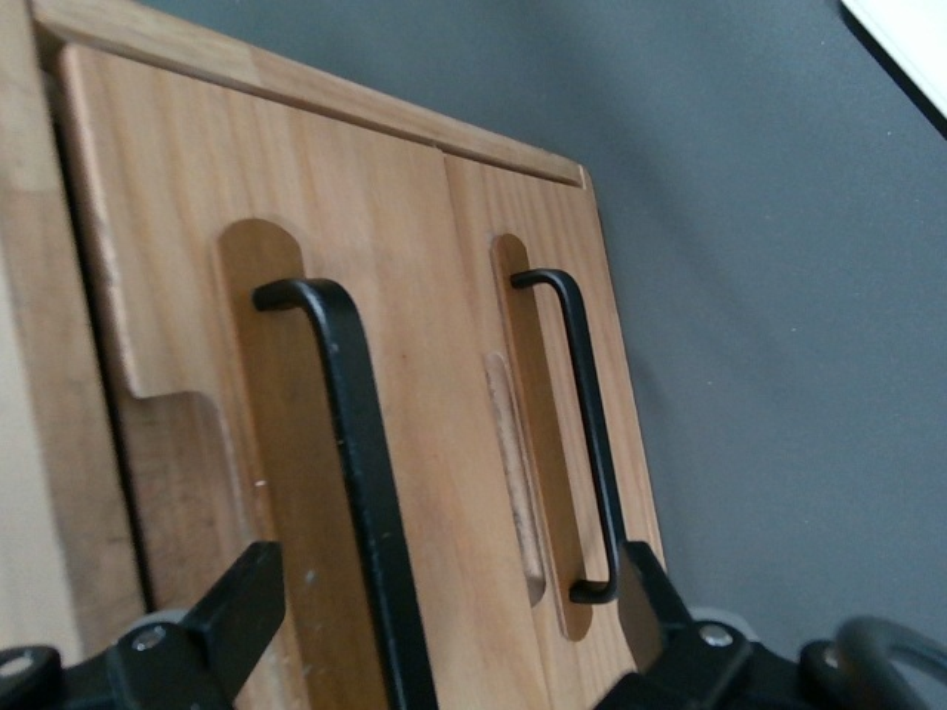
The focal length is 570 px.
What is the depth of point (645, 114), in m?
0.36
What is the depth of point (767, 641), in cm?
36.2
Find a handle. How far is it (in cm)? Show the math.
Pixel: (330, 309)
Edge pixels: (296, 279), (433, 682)
Span in the image = sqrt((433 - 296)^2 + (682 - 279)^2) = 426 px
Actual span: about 11.4 cm
Distance from the camera = focal length * actual span / span in the image = 570 * 11.4 / 426 = 15.3 cm
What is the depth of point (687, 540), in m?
0.38
